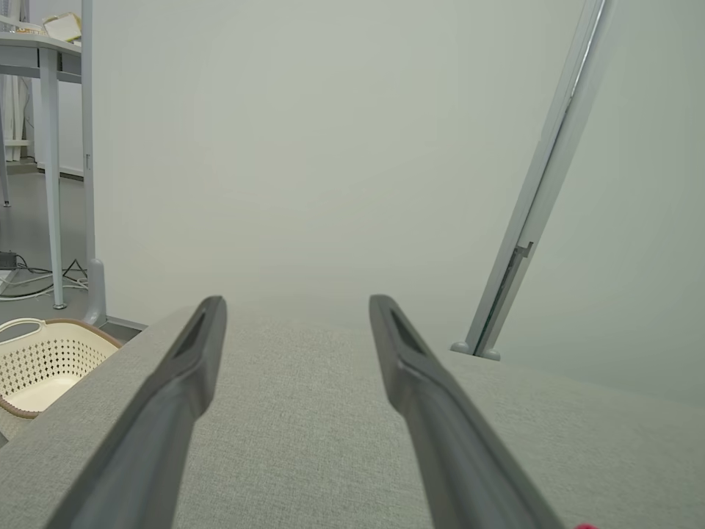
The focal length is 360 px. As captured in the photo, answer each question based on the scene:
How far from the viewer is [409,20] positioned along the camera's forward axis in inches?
28.12

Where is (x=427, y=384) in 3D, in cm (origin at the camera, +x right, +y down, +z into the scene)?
(1.5, 2.5, 7.5)

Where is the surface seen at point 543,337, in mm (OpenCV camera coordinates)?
(442, 172, 887)

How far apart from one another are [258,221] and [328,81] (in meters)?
0.337

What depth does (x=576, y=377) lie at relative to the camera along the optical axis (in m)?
0.908

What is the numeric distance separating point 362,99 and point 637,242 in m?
0.642

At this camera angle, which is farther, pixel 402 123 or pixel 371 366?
pixel 402 123

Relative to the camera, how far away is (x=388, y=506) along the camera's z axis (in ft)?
0.881

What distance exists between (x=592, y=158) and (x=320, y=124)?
54.8cm

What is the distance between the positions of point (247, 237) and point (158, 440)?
0.835 metres

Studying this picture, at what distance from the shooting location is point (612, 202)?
2.592 ft

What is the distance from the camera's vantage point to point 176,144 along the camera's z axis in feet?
2.637

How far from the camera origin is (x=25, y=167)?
2.813 metres

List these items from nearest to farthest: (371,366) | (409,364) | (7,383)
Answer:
(409,364) → (371,366) → (7,383)

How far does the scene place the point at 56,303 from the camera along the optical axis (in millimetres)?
1105

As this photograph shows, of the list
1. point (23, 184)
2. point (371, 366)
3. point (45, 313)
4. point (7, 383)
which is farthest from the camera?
point (23, 184)

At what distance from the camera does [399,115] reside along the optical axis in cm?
76.6

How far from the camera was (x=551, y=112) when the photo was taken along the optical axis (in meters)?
0.750

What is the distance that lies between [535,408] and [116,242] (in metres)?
0.982

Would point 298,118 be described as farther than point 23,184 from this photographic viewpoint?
No

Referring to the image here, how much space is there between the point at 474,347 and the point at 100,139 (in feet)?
3.421

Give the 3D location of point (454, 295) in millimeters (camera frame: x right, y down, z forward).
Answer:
(234, 74, 872)

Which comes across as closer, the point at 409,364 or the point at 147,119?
the point at 409,364
